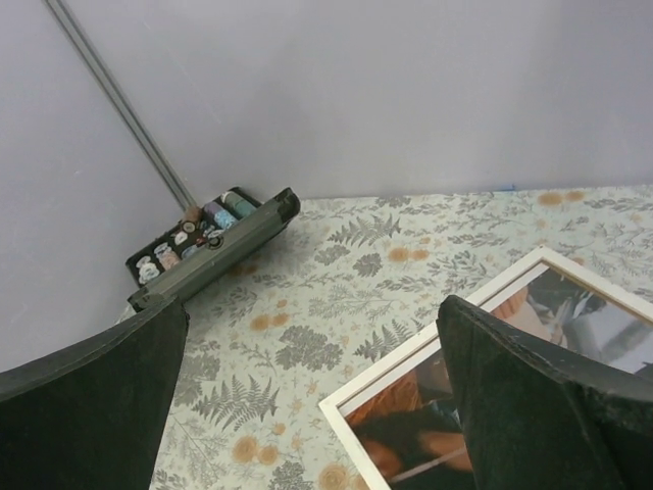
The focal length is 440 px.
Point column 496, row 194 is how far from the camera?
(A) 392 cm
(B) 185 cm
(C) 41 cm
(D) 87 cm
(D) 87 cm
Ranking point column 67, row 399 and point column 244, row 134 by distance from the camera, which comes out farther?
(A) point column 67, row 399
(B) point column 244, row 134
(B) point column 244, row 134
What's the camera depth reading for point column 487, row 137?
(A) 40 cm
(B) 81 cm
(B) 81 cm
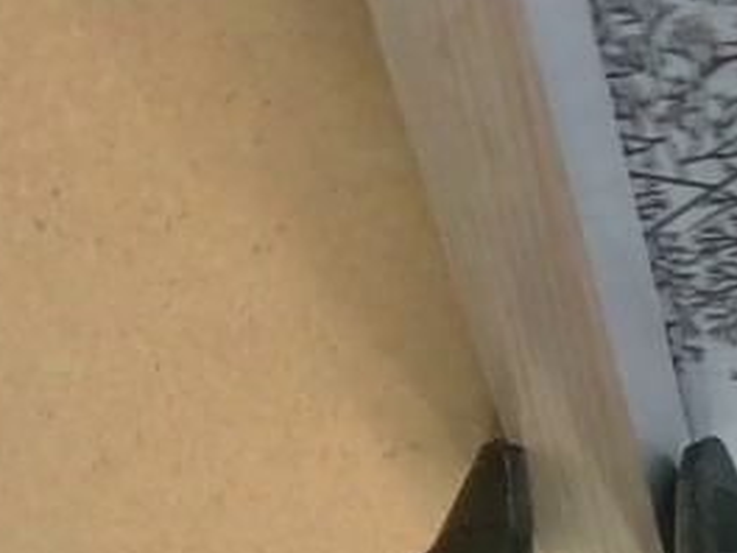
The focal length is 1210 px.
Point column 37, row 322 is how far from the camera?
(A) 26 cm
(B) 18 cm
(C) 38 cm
(B) 18 cm
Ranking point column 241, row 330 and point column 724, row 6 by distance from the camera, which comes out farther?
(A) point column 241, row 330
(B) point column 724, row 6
(A) point column 241, row 330
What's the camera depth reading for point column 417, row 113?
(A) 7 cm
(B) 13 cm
(B) 13 cm
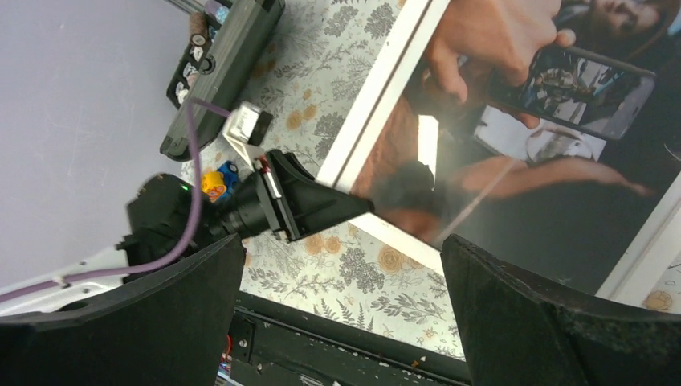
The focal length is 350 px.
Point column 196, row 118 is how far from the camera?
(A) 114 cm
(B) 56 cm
(B) 56 cm
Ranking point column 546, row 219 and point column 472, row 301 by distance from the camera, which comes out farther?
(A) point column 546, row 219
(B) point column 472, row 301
(A) point column 546, row 219
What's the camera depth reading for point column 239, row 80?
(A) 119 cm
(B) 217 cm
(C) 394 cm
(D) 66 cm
(D) 66 cm
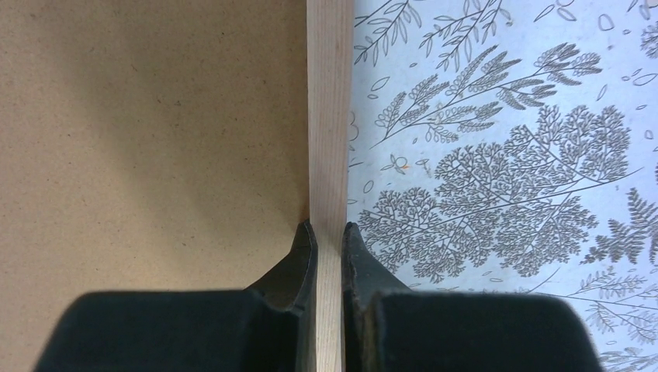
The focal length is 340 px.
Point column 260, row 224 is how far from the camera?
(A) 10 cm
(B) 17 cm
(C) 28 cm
(B) 17 cm
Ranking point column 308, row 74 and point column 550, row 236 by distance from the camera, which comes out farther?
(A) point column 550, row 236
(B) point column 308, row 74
(A) point column 550, row 236
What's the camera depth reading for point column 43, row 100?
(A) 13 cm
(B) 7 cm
(A) 13 cm
